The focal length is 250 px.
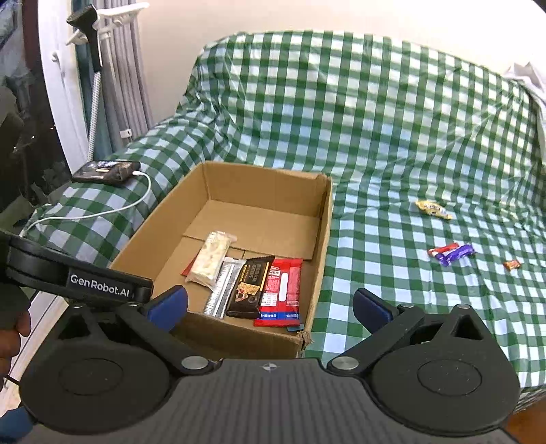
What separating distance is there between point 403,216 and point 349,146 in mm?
255

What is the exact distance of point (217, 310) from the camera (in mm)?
355

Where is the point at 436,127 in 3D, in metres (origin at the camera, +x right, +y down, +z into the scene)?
(0.483, -0.295, 0.587)

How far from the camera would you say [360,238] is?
0.518 m

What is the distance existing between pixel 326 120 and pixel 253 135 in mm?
222

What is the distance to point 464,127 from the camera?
55.7 cm

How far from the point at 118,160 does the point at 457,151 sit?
2.963 ft

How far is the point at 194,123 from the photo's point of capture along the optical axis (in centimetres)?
65.0

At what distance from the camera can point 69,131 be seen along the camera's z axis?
0.808 metres

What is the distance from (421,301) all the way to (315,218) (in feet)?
0.892

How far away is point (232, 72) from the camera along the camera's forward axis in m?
0.666

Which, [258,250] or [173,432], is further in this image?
[258,250]

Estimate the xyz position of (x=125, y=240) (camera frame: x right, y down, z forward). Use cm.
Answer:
(-25.8, 2.1, 40.3)

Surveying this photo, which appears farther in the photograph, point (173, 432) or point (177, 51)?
point (177, 51)

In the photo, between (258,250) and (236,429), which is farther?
(258,250)

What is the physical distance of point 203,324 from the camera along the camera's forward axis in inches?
10.41

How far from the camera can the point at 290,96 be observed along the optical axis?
671 millimetres

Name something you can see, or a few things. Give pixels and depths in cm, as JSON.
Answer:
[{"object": "yellow candy", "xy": [433, 209], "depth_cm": 55.0}]
